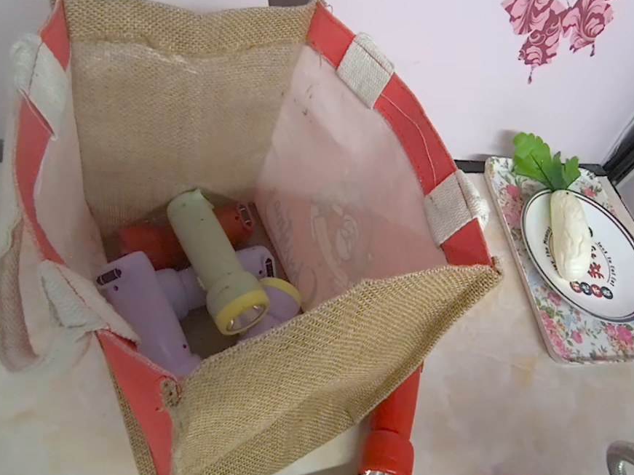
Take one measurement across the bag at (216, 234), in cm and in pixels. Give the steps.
Physical size ≈ 32.5 cm
Edges: (31, 36), (376, 405)
Apparent size = √((376 − 31)² + (405 − 36)²) = 505 px
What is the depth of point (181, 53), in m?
0.315
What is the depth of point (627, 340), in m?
0.620
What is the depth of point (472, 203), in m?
0.298
